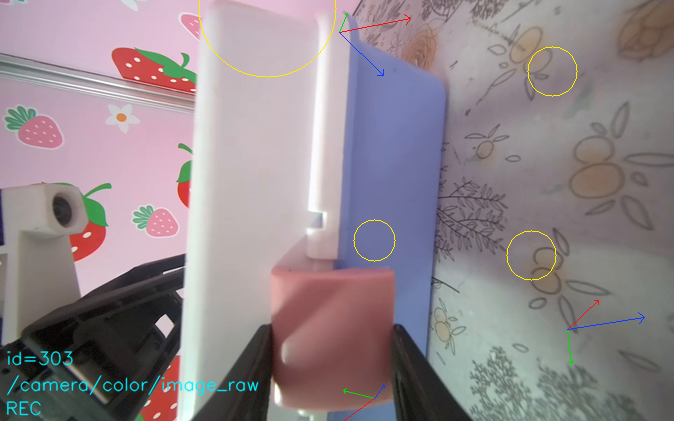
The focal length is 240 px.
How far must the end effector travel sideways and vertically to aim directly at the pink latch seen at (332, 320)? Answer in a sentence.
Pointing the fingers straight at the pink latch seen at (332, 320) calls for a shift of 0.1 cm to the right and 1.6 cm up.
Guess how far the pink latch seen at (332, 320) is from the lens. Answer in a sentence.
From the lens, the pink latch seen at (332, 320) is about 8.3 cm away.
